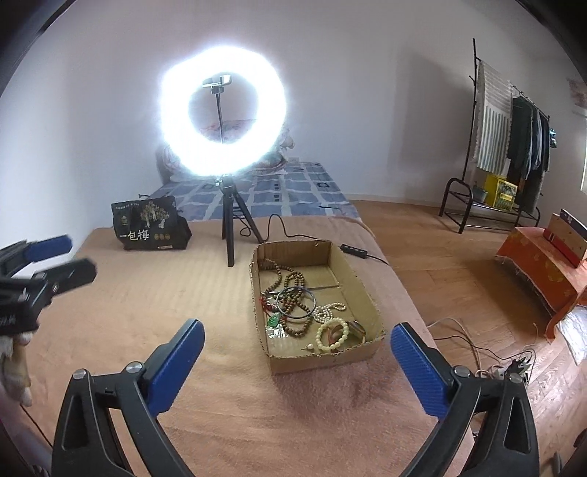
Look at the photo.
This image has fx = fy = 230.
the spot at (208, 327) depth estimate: 35.1 centimeters
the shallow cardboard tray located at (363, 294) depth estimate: 35.3 centimeters
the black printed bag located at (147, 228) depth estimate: 51.6 centimeters
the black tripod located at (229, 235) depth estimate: 49.8 centimeters
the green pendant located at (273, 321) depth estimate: 36.3 centimeters
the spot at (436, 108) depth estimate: 134.4 centimeters
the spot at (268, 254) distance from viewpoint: 46.8 centimeters
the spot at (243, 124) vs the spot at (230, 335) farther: the spot at (243, 124)
